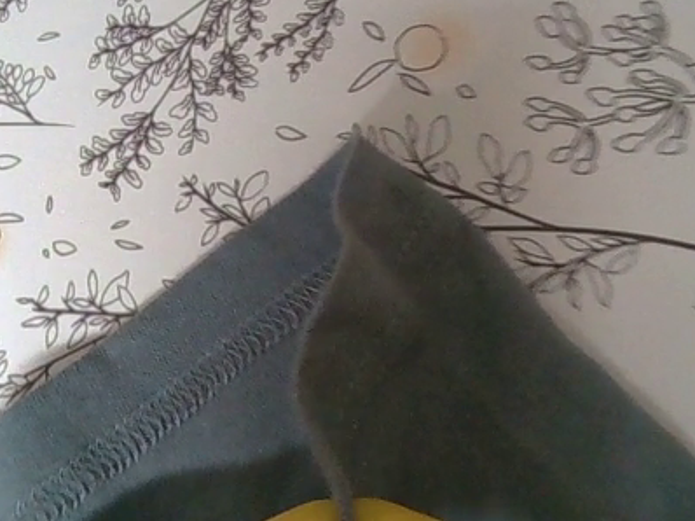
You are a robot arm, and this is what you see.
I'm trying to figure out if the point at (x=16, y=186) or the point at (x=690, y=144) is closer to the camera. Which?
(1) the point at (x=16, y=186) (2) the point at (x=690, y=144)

2

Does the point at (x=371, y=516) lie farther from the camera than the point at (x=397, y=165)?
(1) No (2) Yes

1

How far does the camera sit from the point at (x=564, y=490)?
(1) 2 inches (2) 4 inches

2

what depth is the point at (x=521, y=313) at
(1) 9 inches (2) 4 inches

2

